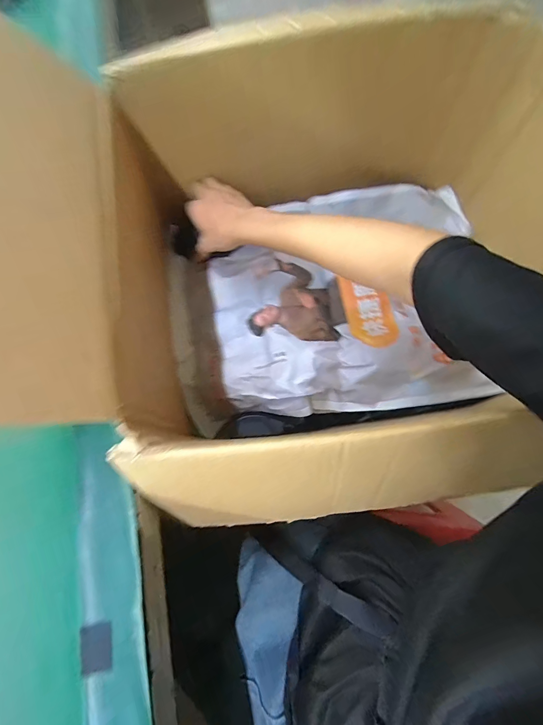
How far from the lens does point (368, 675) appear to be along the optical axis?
0.326 metres

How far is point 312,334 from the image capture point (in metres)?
0.495

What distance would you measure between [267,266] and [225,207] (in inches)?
4.52

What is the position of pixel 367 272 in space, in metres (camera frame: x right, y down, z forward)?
(0.094, -0.087, 0.325)

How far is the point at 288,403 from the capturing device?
0.474m

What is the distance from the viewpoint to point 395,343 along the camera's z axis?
1.546ft

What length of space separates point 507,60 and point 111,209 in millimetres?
466

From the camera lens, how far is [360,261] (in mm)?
324

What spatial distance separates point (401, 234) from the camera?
0.962 feet

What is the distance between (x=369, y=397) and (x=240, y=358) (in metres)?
0.201

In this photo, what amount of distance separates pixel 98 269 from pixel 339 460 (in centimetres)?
25.3

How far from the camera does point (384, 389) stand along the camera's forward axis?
0.495 meters

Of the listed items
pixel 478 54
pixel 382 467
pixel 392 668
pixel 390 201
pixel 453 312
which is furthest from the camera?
pixel 390 201

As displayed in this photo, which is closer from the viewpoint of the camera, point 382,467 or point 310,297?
point 382,467

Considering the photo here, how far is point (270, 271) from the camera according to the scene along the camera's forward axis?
523mm

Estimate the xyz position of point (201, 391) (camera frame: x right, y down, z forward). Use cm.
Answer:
(-10.4, 4.4, 50.0)

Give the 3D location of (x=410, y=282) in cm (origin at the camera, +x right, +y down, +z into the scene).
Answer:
(12.4, -7.1, 29.6)

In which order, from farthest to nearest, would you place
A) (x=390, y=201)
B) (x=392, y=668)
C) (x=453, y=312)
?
1. (x=390, y=201)
2. (x=392, y=668)
3. (x=453, y=312)

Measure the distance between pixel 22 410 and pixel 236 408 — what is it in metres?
0.302

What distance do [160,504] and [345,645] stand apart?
0.805 ft

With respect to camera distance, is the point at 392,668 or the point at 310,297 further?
the point at 310,297

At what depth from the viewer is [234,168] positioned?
0.537 meters

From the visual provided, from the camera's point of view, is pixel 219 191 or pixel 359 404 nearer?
pixel 219 191
